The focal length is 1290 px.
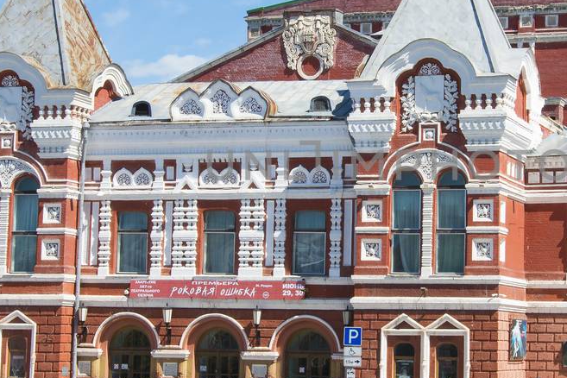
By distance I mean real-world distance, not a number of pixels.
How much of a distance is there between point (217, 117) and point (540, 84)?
13870 mm

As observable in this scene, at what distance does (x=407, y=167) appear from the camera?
37.1 metres

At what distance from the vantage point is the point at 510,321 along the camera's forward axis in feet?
120

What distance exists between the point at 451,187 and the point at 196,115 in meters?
9.07

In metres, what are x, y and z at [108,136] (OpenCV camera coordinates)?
(-5.47, -1.65, 41.12)

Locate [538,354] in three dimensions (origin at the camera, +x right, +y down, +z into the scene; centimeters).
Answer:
(750, 487, 3749)

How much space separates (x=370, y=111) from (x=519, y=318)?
7423 millimetres

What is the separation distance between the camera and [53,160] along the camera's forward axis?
40945 millimetres

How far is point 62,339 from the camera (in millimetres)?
40466

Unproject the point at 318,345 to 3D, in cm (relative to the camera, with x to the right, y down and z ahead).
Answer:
(108, 473, 3912)

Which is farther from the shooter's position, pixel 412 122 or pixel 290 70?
pixel 290 70

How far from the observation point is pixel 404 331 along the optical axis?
3681 cm

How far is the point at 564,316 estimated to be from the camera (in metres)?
37.4

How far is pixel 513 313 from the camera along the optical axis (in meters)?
36.8

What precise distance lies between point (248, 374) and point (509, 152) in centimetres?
1031

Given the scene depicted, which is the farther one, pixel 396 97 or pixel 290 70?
pixel 290 70

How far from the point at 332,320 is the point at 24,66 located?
41.0 ft

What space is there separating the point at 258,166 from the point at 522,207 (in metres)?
8.23

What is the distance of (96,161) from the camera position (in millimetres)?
41268

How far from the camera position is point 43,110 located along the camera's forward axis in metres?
41.1
